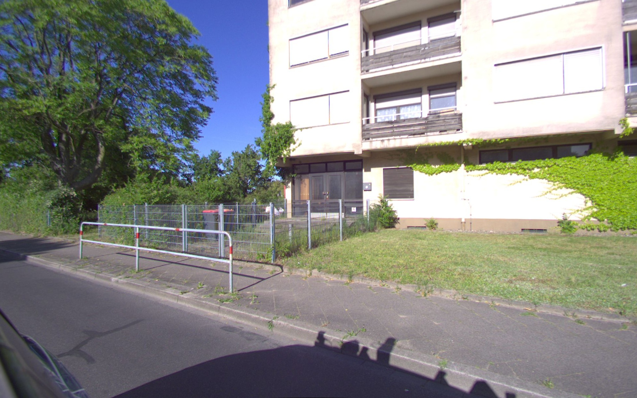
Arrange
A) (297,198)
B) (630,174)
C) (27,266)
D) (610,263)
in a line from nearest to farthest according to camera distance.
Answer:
(610,263) < (27,266) < (630,174) < (297,198)

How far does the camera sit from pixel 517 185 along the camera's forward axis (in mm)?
12385

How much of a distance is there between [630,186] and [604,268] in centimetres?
757

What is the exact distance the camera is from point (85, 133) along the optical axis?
56.2 feet

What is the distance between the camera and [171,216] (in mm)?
11072

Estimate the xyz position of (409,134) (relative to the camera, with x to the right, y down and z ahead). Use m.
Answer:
(3.77, -2.42, 12.95)

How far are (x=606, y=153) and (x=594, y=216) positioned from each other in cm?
209

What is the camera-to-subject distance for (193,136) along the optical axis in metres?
17.3

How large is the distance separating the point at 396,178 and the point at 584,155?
7352 millimetres

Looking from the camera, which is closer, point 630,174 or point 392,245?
point 392,245

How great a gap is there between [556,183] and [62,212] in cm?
2019

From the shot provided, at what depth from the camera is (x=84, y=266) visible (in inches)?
309

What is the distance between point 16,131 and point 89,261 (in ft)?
31.9

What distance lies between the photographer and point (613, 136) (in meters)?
10.5

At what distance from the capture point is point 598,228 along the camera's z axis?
11241 mm

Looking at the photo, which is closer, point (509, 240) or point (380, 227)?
point (509, 240)

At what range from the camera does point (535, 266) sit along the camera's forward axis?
20.1 feet

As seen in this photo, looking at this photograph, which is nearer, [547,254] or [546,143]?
[547,254]

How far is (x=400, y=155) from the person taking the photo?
14337mm

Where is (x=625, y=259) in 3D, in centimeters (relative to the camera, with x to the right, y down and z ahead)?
(611, 118, 649)

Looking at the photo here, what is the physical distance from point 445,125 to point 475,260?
7058 mm

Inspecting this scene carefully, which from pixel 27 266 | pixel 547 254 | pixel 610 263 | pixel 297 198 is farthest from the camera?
pixel 297 198

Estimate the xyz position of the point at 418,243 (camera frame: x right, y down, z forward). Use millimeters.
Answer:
(3098, 1301, 9751)
